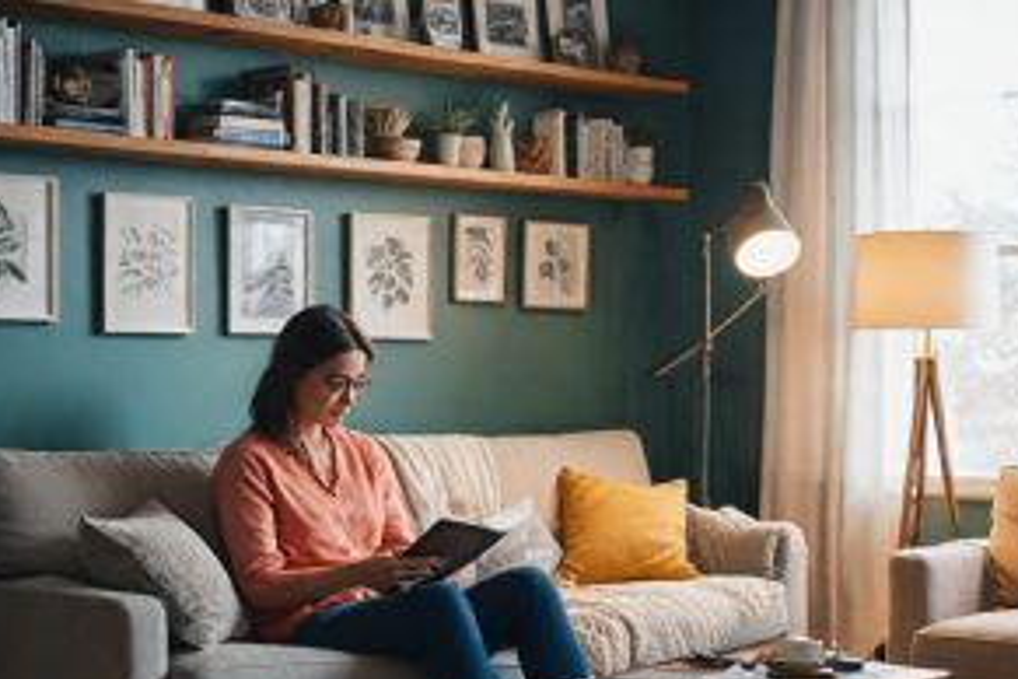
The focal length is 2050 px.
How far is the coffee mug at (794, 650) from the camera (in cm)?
405.7
